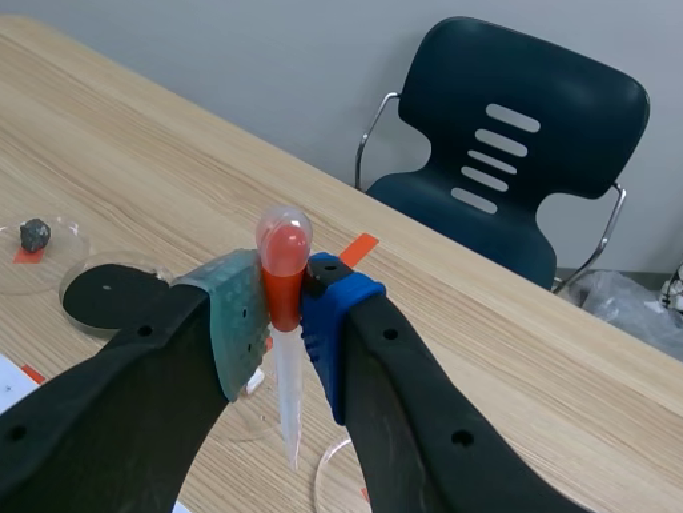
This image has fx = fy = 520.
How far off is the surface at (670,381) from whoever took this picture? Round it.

19 inches or so.

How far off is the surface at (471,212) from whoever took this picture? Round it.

46 inches or so.

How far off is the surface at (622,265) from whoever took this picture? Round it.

68 inches or so.

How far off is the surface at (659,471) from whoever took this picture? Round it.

16 inches or so.

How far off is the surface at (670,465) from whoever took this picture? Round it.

17 inches or so.

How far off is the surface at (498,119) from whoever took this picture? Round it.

41 inches or so.

